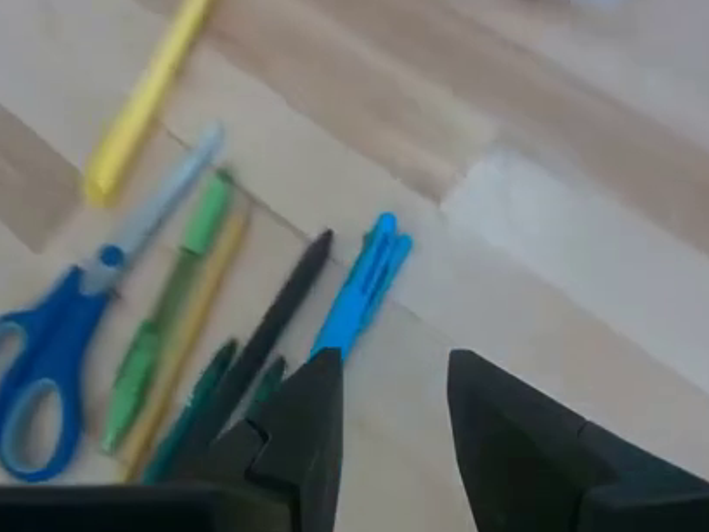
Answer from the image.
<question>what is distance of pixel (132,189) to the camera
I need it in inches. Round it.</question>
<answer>11</answer>
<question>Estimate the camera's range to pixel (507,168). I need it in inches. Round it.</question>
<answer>10</answer>
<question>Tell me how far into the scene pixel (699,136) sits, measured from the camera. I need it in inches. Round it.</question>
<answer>9</answer>
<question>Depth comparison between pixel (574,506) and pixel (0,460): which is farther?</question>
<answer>pixel (0,460)</answer>
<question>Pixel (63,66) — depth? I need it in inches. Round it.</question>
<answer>12</answer>
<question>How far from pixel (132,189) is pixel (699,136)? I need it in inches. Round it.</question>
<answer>10</answer>
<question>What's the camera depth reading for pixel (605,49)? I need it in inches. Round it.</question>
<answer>10</answer>
